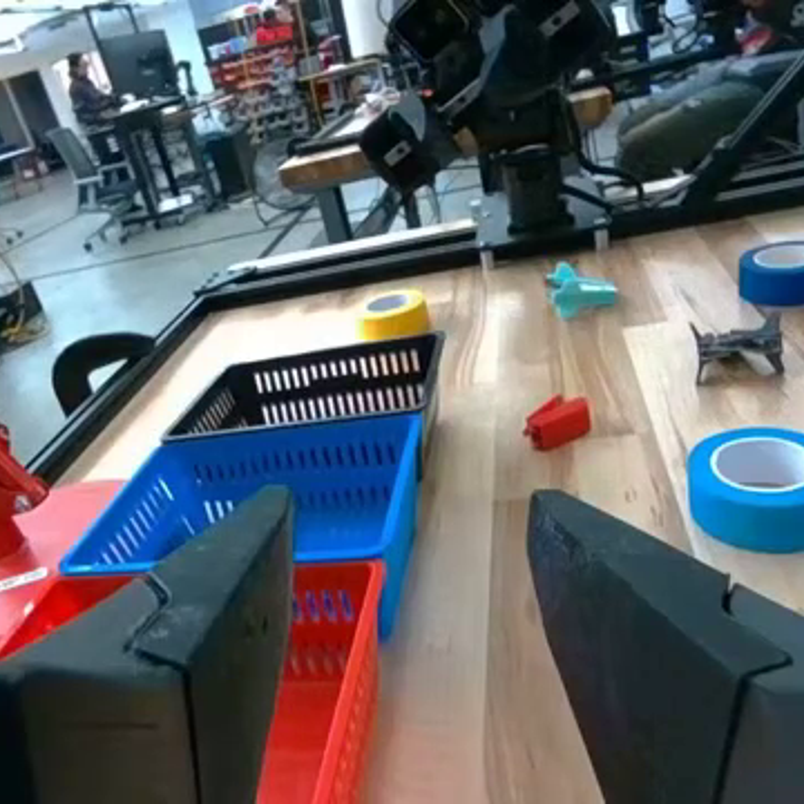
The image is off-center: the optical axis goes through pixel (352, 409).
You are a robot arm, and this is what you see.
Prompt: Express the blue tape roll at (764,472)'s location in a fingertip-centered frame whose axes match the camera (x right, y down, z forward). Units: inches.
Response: (7.0, 0.4, 8.6)

